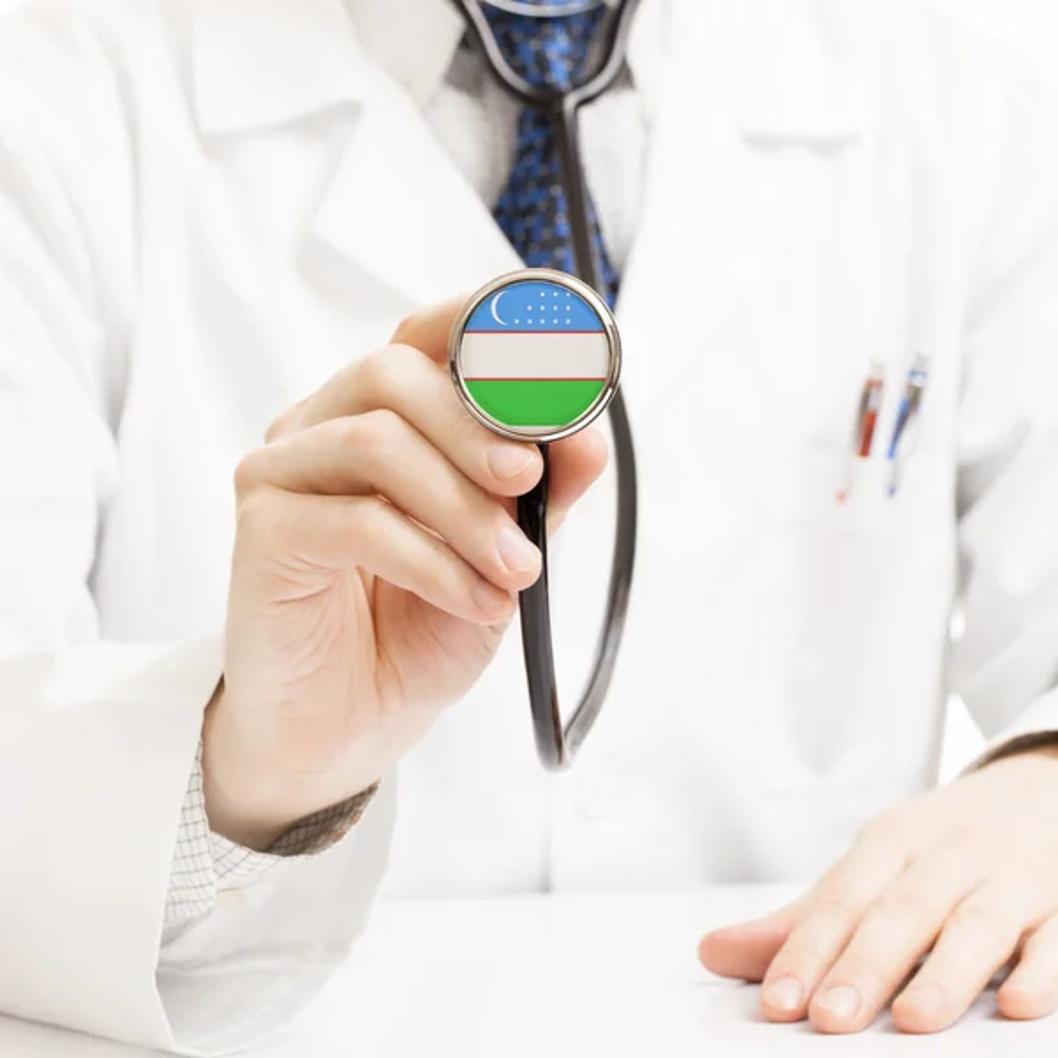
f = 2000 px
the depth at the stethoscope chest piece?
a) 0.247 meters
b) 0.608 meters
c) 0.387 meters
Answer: b
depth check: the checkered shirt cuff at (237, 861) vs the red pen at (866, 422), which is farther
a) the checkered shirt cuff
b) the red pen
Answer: b
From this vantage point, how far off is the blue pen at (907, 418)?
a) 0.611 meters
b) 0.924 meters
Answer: b
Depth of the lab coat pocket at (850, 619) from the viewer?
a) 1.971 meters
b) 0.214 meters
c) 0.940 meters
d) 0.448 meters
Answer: c
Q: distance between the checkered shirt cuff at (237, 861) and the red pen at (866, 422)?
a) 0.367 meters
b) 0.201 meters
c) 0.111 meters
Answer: a
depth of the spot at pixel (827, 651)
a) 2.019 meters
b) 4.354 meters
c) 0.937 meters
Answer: c
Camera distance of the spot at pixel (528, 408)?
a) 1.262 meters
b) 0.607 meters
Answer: b
